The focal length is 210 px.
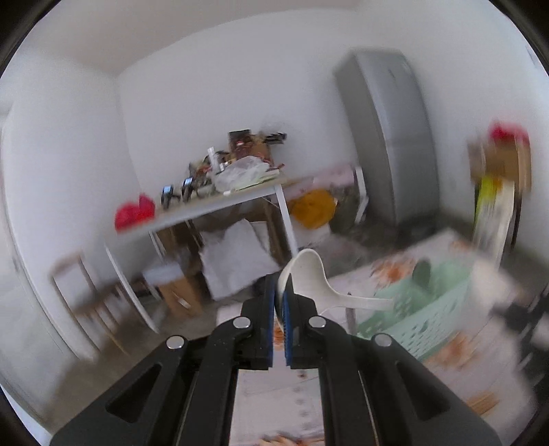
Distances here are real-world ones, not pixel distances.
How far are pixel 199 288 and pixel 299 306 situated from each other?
1.408 metres

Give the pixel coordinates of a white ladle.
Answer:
[309, 274]

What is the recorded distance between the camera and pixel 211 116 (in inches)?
73.04

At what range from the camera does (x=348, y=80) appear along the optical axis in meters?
1.488

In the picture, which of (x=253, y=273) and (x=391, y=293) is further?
(x=253, y=273)

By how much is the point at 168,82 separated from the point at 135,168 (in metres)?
1.086

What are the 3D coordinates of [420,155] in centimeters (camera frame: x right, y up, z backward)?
(126.1, 66.2, -143.4)

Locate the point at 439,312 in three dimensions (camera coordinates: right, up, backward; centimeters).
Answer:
(19.7, -9.7, -18.3)

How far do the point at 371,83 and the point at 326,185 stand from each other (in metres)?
1.009

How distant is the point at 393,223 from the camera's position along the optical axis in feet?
5.526

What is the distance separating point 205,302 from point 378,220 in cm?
169.3

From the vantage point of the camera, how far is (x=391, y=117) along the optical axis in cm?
134.7

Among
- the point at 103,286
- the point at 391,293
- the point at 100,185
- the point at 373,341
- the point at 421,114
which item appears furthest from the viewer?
the point at 100,185

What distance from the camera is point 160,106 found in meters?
1.795

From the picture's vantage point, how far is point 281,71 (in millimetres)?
1710

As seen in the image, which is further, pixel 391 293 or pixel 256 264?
pixel 256 264

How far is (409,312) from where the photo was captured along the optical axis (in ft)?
0.791

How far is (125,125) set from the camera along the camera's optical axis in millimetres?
1838
